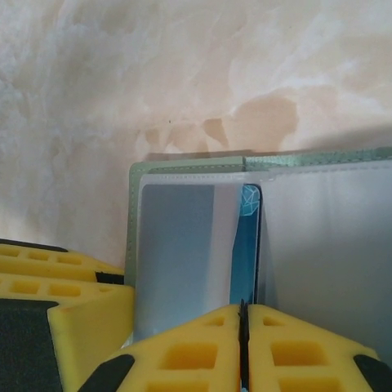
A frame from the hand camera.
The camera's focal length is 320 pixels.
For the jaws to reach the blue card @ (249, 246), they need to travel 0.1 cm to the right, 1.5 cm up and 1.7 cm forward.
